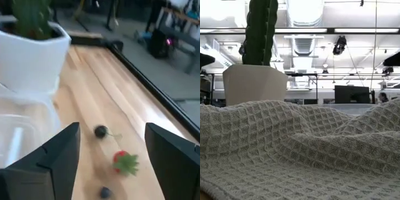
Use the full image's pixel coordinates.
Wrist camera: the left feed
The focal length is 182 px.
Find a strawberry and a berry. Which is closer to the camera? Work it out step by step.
Strawberry: at (123, 163), depth ≈ 27.7 cm
Berry: at (100, 131), depth ≈ 32.8 cm
Compare the depths: 27.7 < 32.8
Closer to the camera: strawberry
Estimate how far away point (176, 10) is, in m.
3.590
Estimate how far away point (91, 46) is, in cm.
74.7
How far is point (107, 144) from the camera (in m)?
0.327
